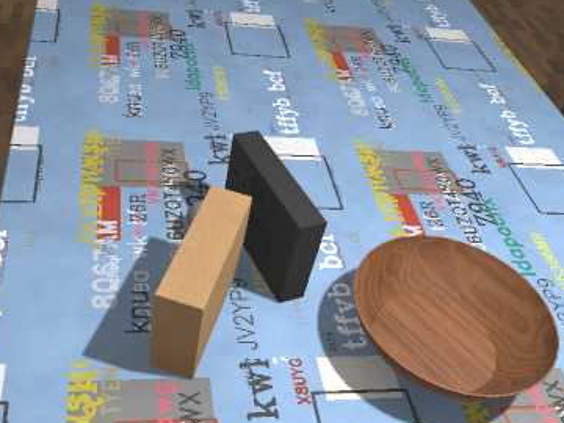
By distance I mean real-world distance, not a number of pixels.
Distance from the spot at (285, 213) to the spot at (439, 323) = 0.191 m
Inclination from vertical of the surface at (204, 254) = 90°
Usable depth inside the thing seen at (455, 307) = 0.049 m
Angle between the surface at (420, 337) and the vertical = 90°
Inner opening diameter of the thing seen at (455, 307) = 0.180 m
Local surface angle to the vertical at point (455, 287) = 40°
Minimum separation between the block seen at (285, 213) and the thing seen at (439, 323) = 0.038 m
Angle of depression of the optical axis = 40°
